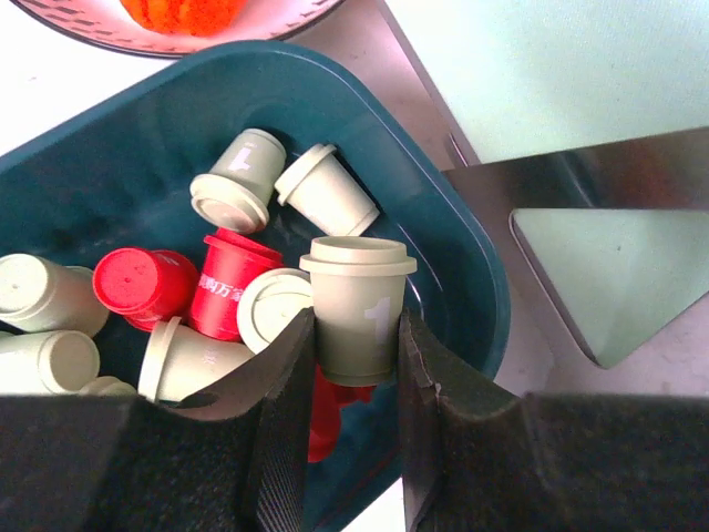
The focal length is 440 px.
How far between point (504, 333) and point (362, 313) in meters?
0.055

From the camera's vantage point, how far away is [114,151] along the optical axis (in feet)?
0.515

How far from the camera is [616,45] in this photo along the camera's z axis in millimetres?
133

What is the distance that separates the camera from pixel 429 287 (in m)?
0.194

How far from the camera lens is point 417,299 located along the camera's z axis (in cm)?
19.6

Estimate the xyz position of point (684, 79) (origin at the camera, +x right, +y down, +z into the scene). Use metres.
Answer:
(0.093, -0.054, 0.123)

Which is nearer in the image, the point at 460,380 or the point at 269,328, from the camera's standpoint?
the point at 460,380

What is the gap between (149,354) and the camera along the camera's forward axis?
153mm

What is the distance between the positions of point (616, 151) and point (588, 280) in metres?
0.056

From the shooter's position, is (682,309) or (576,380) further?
(576,380)

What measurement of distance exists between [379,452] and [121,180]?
145 millimetres

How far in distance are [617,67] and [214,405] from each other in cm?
14.9

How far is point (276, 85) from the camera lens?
0.555ft

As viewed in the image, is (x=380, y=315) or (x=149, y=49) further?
(x=149, y=49)

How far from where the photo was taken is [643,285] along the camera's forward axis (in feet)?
0.468

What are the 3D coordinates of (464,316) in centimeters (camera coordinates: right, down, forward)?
(4.2, 1.9, 17.3)

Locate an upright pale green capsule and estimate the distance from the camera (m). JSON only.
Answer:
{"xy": [360, 299], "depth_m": 0.120}

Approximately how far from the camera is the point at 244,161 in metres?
0.177
